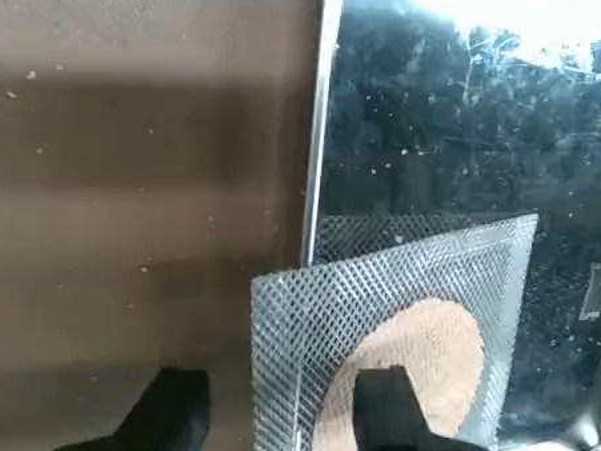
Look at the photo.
| closest between pixel 551,427 and pixel 243,402 | pixel 243,402 |
| camera-to-pixel 121,382 distance | 16.7 cm |
| pixel 429,72 observed depth | 16.7 cm |
| pixel 121,382 ↔ pixel 243,402 distance | 4.3 cm |
